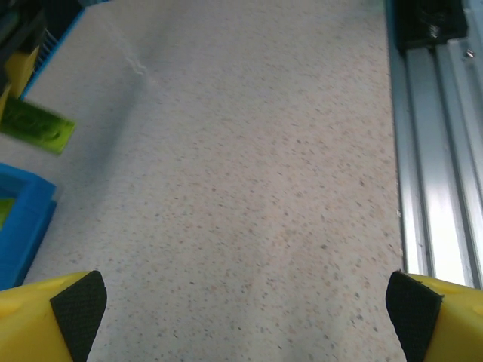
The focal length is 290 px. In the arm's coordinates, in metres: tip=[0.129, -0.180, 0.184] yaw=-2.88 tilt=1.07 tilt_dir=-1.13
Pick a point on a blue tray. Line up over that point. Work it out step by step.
Blue tray: pixel (26, 224)
Where the gripper would land: (314, 335)
Gap right in the image ≈ -0.324 m
Gap up in the image ≈ 0.121 m
Image right, in the arm's axes = (cos(yaw), sin(yaw)) = (cos(-2.88), sin(-2.88)) = (-0.966, -0.259)
Image up, in the arm's axes = (-sin(yaw), cos(yaw)) = (0.259, -0.966)
Move = gap right × image right + gap up × image up = -0.324 × (-0.966, -0.259) + 0.121 × (0.259, -0.966) = (0.344, -0.033) m
Target = tip + move = (0.129, -0.180) + (0.344, -0.033) = (0.473, -0.213) m
Length of the move = √(0.344² + (-0.033)²) = 0.346 m
Lined up before the move (within 0.02 m)? 0.346 ≥ 0.02, so no
